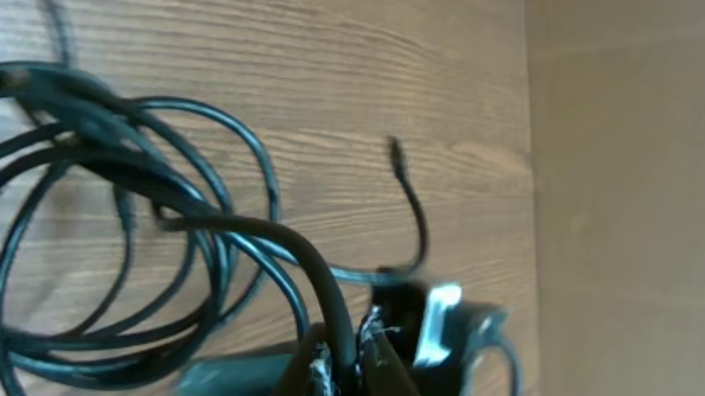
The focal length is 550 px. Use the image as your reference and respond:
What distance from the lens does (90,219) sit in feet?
1.206

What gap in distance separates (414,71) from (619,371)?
570 mm

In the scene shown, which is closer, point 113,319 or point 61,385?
point 61,385

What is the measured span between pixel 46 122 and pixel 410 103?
409 millimetres

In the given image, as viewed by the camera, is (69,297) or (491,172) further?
(491,172)

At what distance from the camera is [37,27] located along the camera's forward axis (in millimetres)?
341

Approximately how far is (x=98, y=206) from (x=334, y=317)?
1.060 feet

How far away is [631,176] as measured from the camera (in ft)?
2.686

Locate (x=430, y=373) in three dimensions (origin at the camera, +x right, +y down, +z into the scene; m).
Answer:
(0.038, 0.084, 0.270)

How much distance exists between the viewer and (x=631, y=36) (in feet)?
2.643

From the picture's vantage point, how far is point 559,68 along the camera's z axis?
2.873ft

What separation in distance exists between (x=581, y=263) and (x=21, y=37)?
0.811m

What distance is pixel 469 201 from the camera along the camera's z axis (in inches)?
29.63

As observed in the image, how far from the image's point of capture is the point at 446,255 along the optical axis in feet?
2.302

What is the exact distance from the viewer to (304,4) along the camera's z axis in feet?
1.698

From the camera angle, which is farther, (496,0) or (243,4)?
(496,0)

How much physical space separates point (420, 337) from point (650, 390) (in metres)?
0.721

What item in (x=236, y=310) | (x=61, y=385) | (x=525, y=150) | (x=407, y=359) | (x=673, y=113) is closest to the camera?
(x=407, y=359)

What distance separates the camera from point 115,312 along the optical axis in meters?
0.382

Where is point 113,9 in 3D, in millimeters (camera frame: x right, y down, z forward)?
(-169, -133, 378)

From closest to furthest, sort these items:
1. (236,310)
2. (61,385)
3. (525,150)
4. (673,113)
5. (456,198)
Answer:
(61,385) → (236,310) → (456,198) → (673,113) → (525,150)

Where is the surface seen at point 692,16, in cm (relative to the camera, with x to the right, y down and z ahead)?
(48.2, -25.8, 75.3)

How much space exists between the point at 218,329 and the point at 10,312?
0.505 feet
